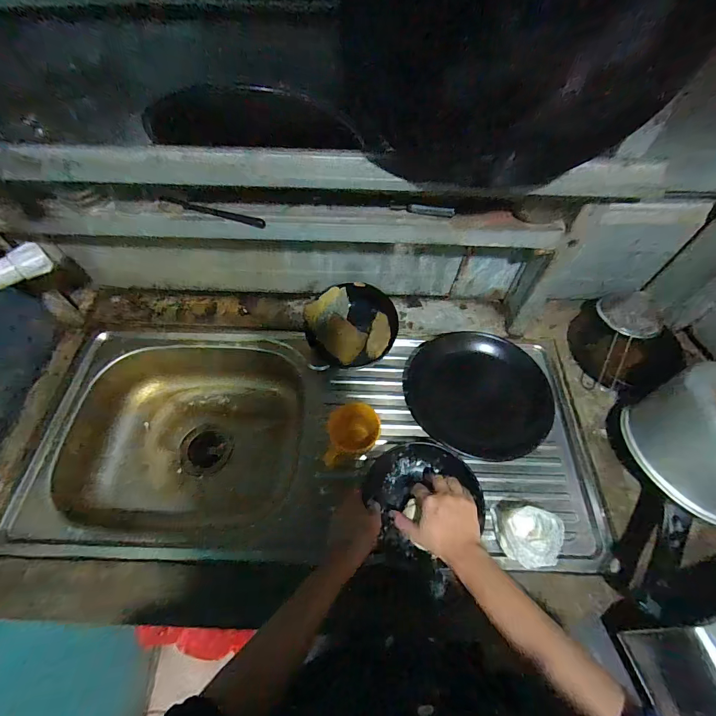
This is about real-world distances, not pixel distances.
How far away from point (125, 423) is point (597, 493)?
0.868 metres

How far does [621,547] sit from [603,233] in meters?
0.517

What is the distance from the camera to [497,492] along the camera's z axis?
0.625 metres

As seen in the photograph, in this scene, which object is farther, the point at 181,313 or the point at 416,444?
the point at 181,313

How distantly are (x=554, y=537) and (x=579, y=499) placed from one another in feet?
0.371

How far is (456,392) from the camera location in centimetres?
69.4

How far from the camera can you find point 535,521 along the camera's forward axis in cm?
56.7

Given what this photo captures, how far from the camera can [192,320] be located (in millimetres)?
791

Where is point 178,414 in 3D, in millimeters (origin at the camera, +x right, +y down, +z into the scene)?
(-380, 120, 797)

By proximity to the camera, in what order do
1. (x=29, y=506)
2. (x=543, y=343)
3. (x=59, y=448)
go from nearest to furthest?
(x=29, y=506), (x=59, y=448), (x=543, y=343)

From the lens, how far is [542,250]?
59.3 cm

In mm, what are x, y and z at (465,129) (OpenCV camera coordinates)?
(136, -289, 478)

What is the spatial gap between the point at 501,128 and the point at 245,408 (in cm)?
68.5

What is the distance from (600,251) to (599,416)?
0.302 metres

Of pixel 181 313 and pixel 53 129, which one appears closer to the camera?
pixel 53 129

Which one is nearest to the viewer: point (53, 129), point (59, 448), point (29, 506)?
point (53, 129)

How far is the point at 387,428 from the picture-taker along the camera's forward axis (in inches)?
26.76

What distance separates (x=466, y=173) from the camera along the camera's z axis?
1.657 feet

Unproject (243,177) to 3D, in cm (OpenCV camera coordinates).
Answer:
(-15.0, -23.7, 49.5)

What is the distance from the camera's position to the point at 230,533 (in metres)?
0.620

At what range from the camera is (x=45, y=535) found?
21.81 inches

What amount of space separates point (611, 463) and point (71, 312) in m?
1.013

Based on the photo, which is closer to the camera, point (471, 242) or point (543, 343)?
point (471, 242)
